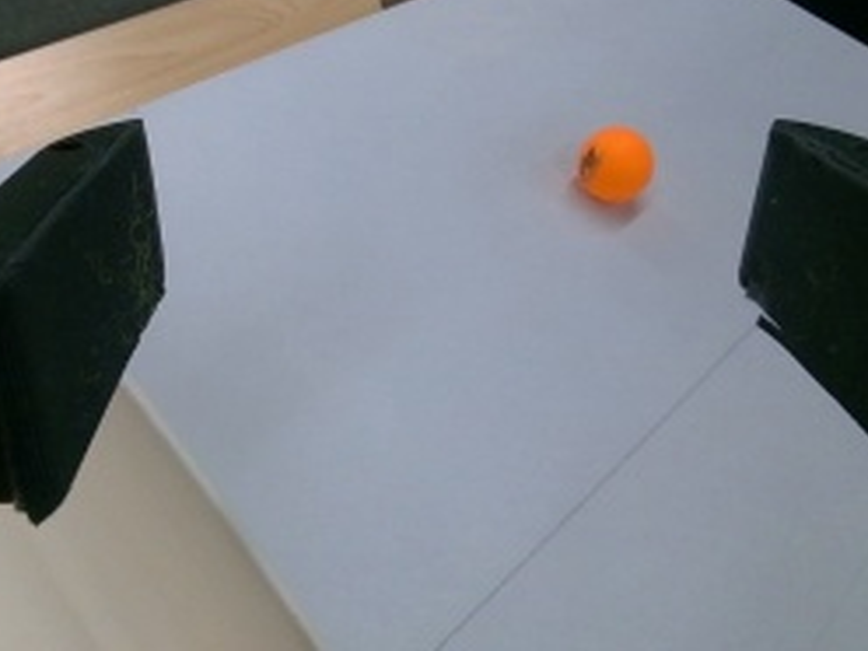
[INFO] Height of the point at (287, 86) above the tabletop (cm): 0.0
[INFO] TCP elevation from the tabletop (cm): 20.9
